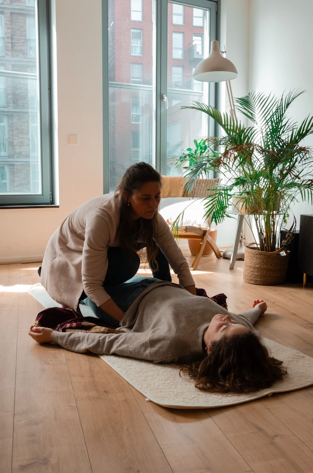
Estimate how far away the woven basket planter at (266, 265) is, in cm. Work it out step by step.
Edges: (243, 264), (288, 264)
Physical span ≈ 33.3 cm
Span in the image = 288 − 243 = 45 px
Focal length ≈ 430 px
Distance from the camera = focal length × physical span / span in the image = 430 × 33.3 / 45 = 318.2 cm
